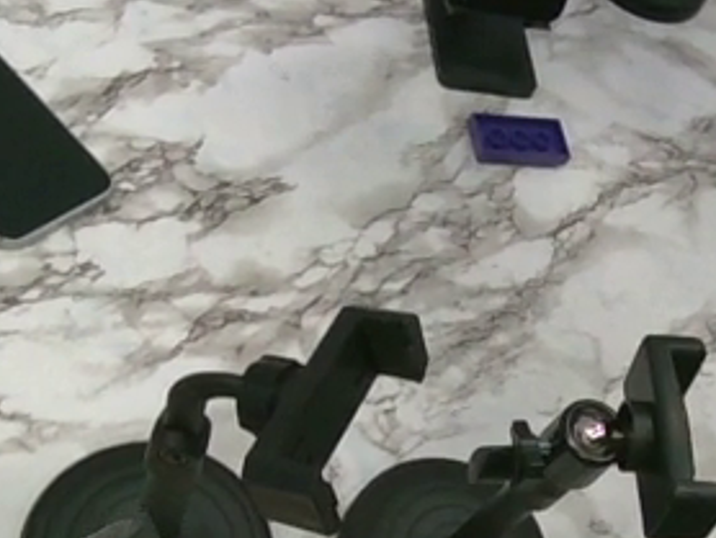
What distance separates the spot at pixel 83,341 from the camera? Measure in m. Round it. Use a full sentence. Seen from the camera, the spot at pixel 83,341 lies at a depth of 0.52 meters.
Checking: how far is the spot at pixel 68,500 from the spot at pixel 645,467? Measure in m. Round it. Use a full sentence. The direct distance between the spot at pixel 68,500 and the spot at pixel 645,467 works out to 0.26 meters.
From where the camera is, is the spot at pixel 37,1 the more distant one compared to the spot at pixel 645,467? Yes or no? yes
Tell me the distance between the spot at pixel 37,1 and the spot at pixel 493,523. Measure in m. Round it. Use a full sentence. The straight-line distance between the spot at pixel 37,1 and the spot at pixel 493,523 is 0.41 meters.
